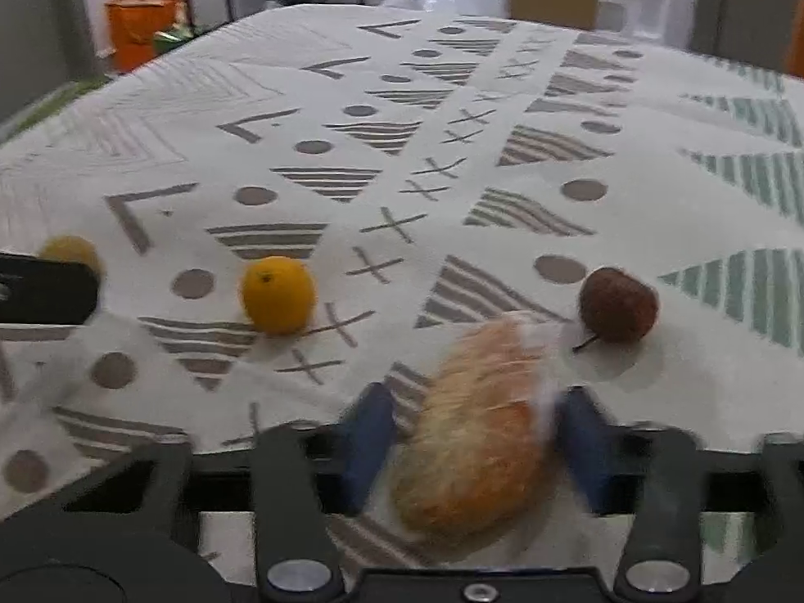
1. Someone wants to drag the orange at (277, 294) to the mottled oblong fruit at (476, 455). Do they drag it right or left in the picture?
A) right
B) left
A) right
2. To get to the brown fruit at (619, 303) in this view, which way must the orange at (277, 294) slide, left or right?
A) left
B) right
B) right
3. Looking from the orange at (277, 294) in the image, is the mottled oblong fruit at (476, 455) up or down?
A) down
B) up
A) down
4. Judging by depth from the camera, is the mottled oblong fruit at (476, 455) closer or farther than the brown fruit at (619, 303)?
A) farther
B) closer
B) closer
